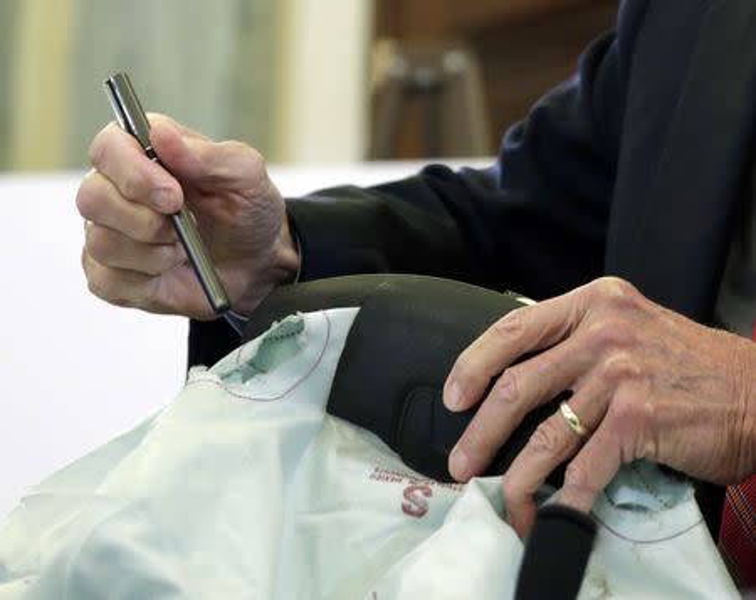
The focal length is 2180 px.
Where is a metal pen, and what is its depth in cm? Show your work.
Position in the image: (182, 217)
Endpoints: (113, 76), (225, 313)
Size in the image = √((225 - 113)² + (313 - 76)²) = 262 px
Physical size ≈ 12.6 cm
Distance from the camera = focal length × physical size / size in the image = 2180 × 12.6 / 262 = 104.8 cm
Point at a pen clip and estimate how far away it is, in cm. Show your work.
Position in the image: (128, 110)
Endpoints: (113, 76), (152, 157)
Size in the image = √((152 - 113)² + (157 - 76)²) = 90 px
Physical size ≈ 4.3 cm
Distance from the camera = focal length × physical size / size in the image = 2180 × 4.3 / 90 = 104.2 cm
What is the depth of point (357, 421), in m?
0.938
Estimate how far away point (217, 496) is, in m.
0.888
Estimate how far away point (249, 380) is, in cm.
93.9
